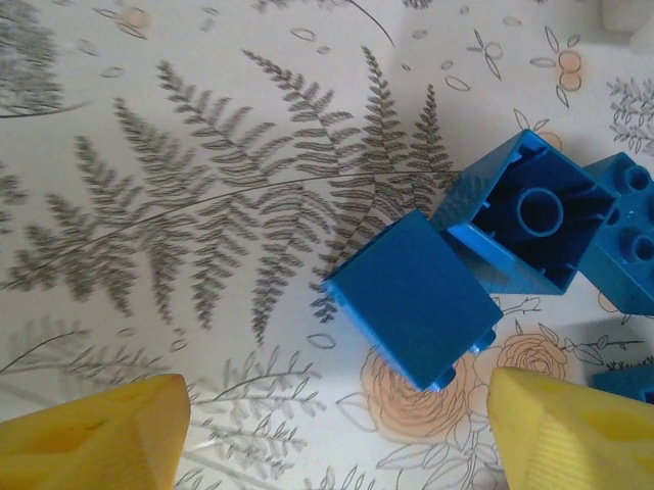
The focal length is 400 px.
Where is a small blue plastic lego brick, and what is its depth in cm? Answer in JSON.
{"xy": [405, 290], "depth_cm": 10.6}
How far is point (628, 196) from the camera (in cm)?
12.9
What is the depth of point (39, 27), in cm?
13.4
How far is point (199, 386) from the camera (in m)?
0.13
